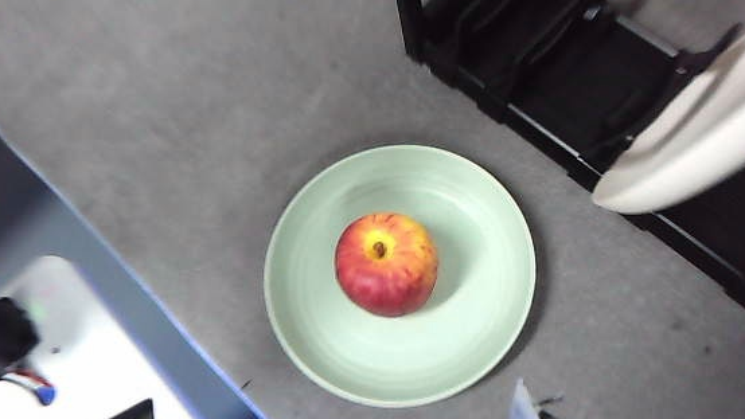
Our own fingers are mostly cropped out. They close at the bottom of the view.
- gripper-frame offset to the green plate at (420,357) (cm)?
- It's 5.9 cm to the right, 12.7 cm down and 28.0 cm forward.
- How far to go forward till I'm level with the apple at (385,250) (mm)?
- 271 mm along the approach axis.
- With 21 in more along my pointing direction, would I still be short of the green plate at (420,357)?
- no
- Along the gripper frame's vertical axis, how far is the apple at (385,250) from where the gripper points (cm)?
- The up/down move of the end effector in its own frame that lines it up with the apple at (385,250) is 4.3 cm down.
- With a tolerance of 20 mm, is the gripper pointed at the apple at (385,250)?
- no
